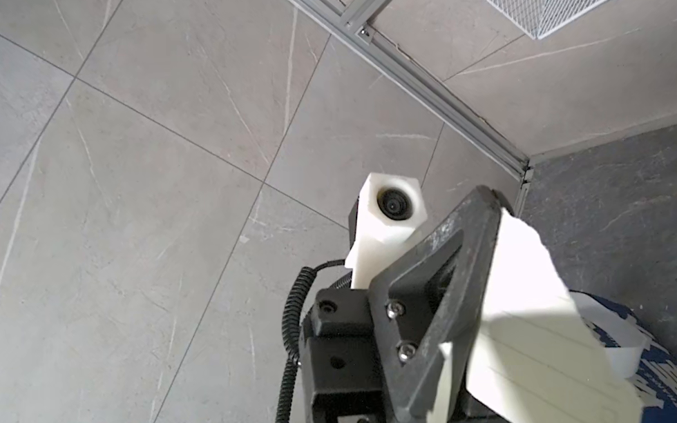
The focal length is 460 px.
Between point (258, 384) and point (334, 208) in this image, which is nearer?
point (258, 384)

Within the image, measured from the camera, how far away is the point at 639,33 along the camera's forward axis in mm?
550

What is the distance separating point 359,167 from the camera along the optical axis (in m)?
0.80

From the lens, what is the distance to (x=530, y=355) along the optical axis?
125 millimetres

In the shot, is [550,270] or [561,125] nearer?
[550,270]

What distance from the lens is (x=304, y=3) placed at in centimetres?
77.8

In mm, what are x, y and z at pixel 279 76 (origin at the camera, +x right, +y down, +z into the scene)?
(-82, -190, 764)

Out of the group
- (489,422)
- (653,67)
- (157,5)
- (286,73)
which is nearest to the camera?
(489,422)

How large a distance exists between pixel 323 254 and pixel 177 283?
208 millimetres

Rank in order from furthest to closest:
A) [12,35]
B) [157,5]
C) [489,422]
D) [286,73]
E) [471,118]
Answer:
1. [471,118]
2. [286,73]
3. [157,5]
4. [12,35]
5. [489,422]

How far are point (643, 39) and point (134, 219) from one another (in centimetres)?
70.4

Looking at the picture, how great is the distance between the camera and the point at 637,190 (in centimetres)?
60.9

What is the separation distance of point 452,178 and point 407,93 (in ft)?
0.54

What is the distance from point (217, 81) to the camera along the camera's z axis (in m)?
0.73

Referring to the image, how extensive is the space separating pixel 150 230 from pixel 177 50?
0.770 feet

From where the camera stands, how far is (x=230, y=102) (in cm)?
73.5

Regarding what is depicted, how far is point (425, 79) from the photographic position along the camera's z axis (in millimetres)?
834

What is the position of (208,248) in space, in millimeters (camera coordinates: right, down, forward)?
(-175, 51, 706)

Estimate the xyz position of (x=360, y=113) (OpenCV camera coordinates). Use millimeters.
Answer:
(44, -152, 805)

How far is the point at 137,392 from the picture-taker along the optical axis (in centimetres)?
65.9

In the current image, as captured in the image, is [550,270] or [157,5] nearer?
[550,270]

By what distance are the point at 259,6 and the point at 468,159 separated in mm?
423

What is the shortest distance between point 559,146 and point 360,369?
2.570 ft
